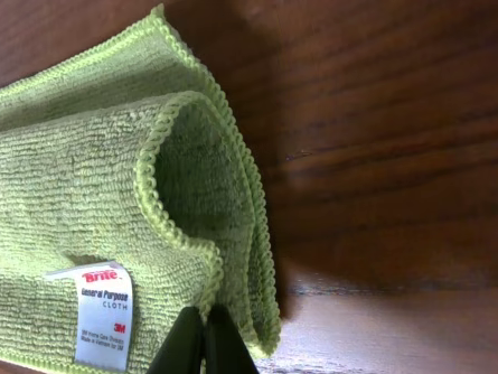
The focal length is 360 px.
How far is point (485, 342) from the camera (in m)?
0.09
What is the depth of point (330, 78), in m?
0.10
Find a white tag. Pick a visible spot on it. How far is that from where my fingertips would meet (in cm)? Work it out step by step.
Where the fingertips would meet: at (200, 333), depth ≈ 9.5 cm
White tag: at (104, 284), depth ≈ 12.3 cm
Forward = object depth − fingertip depth = 12.3 − 9.5 = 2.8 cm
Right of the fingertips ≈ -3.3 cm
Down from the fingertips ≈ -0.6 cm
Distance = √(forward² + right² + down²) = √(2.8² + (-3.3)² + (-0.6)²) = 4.4 cm
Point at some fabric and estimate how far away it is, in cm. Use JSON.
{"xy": [86, 167], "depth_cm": 10.1}
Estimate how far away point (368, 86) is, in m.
0.10
